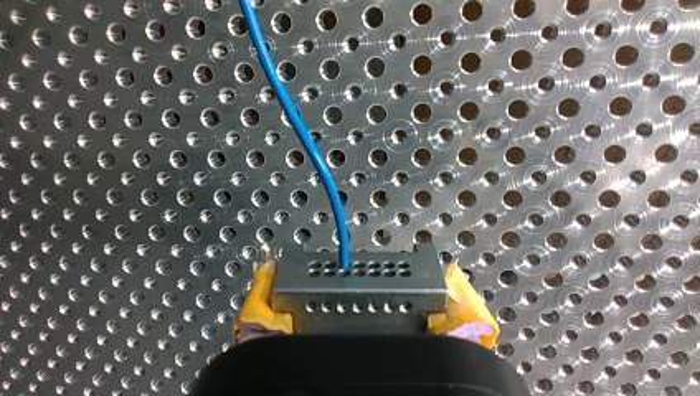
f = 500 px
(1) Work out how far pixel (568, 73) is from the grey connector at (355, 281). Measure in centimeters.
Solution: 13.9 centimeters
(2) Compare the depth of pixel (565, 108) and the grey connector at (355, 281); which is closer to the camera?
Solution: the grey connector at (355, 281)
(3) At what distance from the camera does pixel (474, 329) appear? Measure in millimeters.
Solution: 117 millimeters
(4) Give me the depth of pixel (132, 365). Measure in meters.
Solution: 0.301 meters
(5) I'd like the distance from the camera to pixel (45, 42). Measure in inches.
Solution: 9.4 inches
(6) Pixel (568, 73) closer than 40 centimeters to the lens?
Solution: yes
